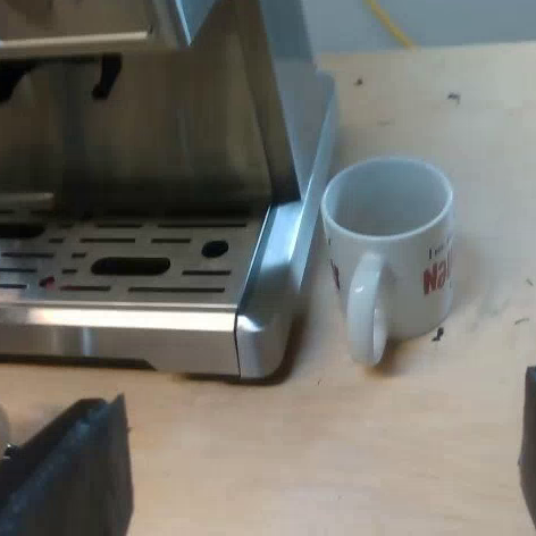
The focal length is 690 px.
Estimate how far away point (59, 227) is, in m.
0.52
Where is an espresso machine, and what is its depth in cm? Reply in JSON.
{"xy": [135, 139], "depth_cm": 49.1}
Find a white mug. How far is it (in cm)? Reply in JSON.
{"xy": [387, 206], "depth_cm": 47.0}
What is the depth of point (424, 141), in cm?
62.6
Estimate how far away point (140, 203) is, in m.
0.52
